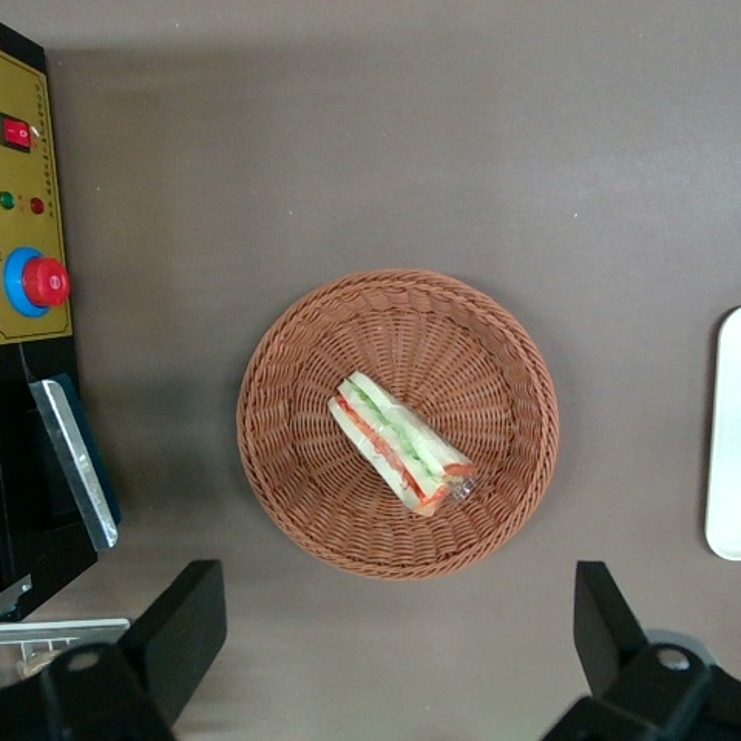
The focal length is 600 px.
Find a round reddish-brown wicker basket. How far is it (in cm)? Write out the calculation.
Position in the image: (433, 338)
Opposite edges: (238, 424), (558, 424)
Size in the image = 558 - 238 = 320 px
Physical size ≈ 29.0 cm
Distance = focal length · physical size / size in the image = 600 · 29.0 / 320 = 54.4 cm
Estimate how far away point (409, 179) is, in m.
0.555
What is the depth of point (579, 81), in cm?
53.8
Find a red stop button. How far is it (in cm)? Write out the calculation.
Position in the image: (45, 274)
Opposite edges: (45, 257), (45, 306)
Size in the image = 306 - 257 = 49 px
Physical size ≈ 4.2 cm
Distance = focal length · physical size / size in the image = 600 · 4.2 / 49 = 51.4 cm
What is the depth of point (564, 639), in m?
0.645
